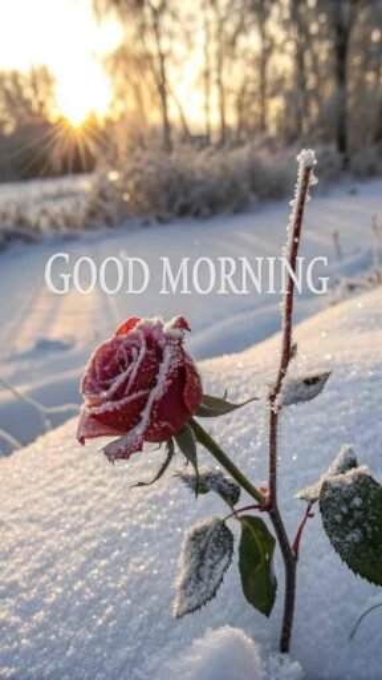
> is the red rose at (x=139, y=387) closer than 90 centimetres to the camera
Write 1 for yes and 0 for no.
1
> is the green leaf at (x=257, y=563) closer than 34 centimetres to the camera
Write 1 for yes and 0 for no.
0
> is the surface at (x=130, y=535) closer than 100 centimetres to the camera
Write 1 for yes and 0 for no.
1
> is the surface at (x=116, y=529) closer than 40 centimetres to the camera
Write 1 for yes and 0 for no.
0
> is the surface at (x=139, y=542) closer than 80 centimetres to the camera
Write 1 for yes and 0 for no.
1
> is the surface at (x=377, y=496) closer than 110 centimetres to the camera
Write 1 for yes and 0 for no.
1
